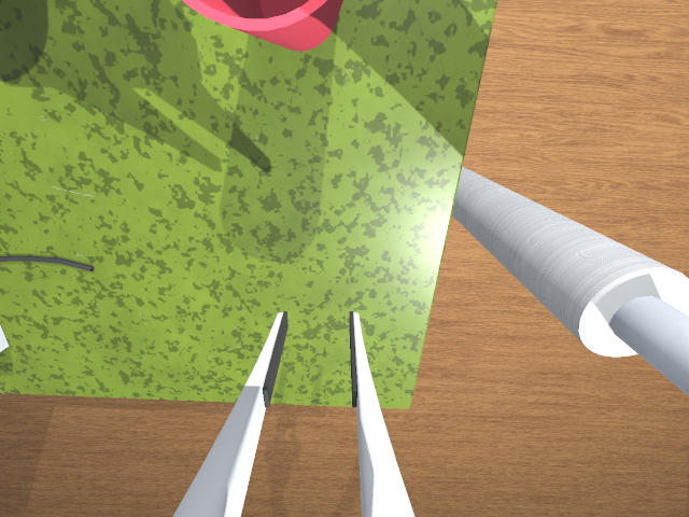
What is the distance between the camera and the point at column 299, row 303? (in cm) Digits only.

27.7

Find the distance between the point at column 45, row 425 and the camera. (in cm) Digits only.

168.9

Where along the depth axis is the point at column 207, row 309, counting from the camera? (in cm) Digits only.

27.9

